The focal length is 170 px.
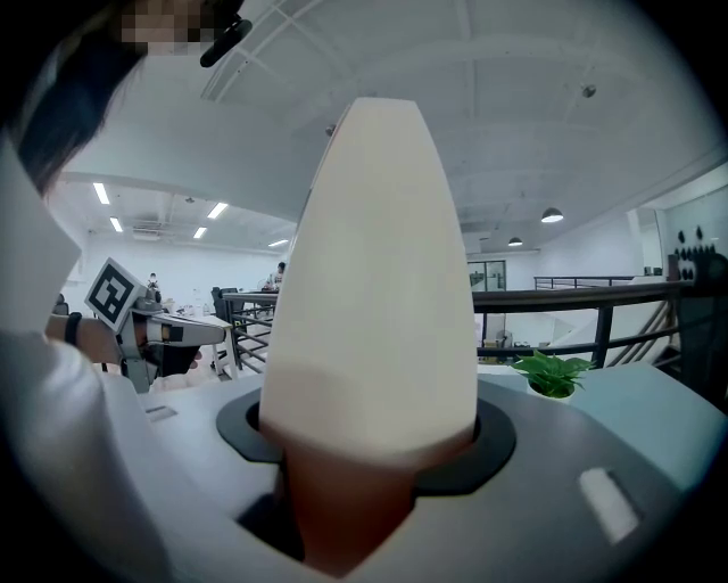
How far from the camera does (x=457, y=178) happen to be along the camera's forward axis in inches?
119.20

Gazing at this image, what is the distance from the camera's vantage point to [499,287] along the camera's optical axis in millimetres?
4996

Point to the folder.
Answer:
[374, 308]

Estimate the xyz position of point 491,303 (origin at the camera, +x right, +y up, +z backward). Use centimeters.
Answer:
(47.0, -6.5, -54.1)

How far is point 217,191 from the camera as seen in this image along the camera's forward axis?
1.608 meters

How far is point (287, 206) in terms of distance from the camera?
2406mm

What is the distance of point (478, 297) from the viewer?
570 mm

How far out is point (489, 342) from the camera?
17.991ft

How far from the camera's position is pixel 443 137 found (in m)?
2.124

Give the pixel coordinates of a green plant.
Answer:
(553,375)

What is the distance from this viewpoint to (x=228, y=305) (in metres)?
1.723
